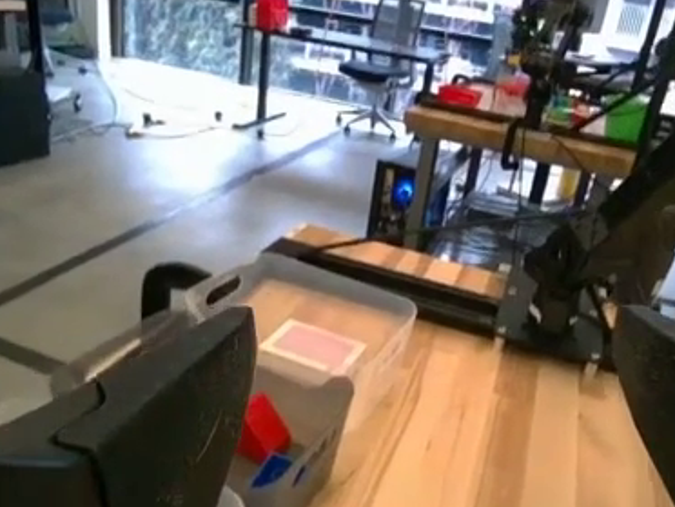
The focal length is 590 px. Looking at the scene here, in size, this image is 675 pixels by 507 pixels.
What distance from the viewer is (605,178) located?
1.742m

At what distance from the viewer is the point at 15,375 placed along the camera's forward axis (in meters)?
1.869

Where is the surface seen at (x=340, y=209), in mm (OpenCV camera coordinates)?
(23, -248, 3333)

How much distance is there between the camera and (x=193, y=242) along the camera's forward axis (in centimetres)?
279.7

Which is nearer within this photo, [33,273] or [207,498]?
[207,498]

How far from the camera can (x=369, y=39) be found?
4488mm

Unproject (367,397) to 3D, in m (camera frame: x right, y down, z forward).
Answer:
(0.028, 0.129, 0.534)

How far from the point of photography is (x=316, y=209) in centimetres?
330.1

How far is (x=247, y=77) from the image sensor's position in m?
5.166

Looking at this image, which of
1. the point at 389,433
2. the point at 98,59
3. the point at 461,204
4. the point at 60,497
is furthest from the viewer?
the point at 98,59

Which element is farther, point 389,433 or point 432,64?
point 432,64

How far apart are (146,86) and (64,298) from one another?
338.7 centimetres

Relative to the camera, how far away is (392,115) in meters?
4.731

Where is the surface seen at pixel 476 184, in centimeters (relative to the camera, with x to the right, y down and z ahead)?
(73.7, -36.5, 304.7)

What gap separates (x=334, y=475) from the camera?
19.16 inches

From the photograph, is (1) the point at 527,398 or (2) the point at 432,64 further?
(2) the point at 432,64

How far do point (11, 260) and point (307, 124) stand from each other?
2.889m

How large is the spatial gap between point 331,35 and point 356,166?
1115 mm

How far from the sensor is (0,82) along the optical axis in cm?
334.6

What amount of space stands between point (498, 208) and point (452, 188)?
25.4 centimetres

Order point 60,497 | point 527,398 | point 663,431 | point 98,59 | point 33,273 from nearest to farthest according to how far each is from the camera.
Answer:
point 60,497 < point 663,431 < point 527,398 < point 33,273 < point 98,59

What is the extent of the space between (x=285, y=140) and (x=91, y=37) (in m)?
2.321

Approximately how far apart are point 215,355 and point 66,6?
5670mm
